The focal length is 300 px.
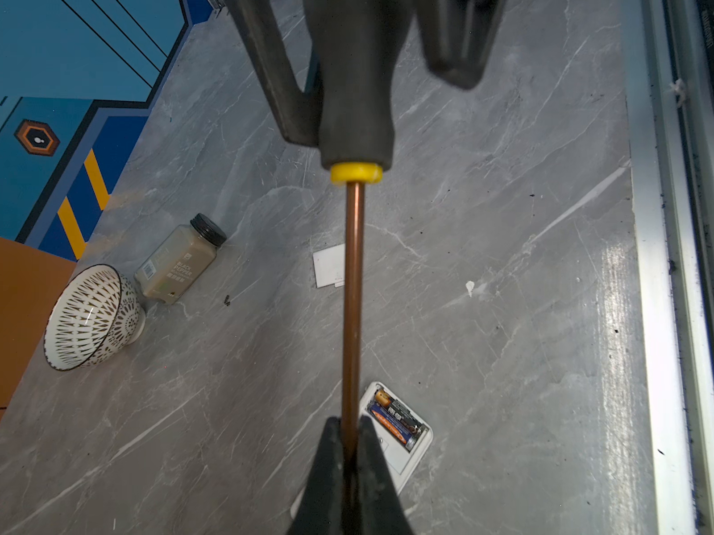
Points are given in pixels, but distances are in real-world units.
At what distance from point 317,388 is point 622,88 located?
39.7 centimetres

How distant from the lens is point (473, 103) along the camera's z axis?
33.7 centimetres

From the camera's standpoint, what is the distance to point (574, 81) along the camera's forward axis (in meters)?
0.309

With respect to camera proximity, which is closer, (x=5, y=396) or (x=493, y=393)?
(x=493, y=393)

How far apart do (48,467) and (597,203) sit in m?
0.645

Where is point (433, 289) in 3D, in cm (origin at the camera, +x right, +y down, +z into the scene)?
(7.1, 1.9, 28.4)

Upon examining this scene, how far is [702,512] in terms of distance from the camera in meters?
0.198

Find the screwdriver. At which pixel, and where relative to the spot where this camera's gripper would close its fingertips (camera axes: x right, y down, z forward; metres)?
[353, 287], offset (0.002, -0.044, -0.017)

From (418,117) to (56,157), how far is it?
52.3 cm

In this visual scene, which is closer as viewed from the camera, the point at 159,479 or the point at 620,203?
the point at 620,203

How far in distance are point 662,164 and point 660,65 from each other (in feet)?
0.359

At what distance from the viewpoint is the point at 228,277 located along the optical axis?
36.1 centimetres

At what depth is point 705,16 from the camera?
0.292 m

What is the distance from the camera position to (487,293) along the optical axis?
269 millimetres

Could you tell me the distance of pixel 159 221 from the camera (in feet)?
1.427

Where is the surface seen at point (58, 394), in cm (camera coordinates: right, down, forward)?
(-39.1, 15.5, 38.4)

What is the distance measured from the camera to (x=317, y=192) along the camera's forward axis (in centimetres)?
36.3
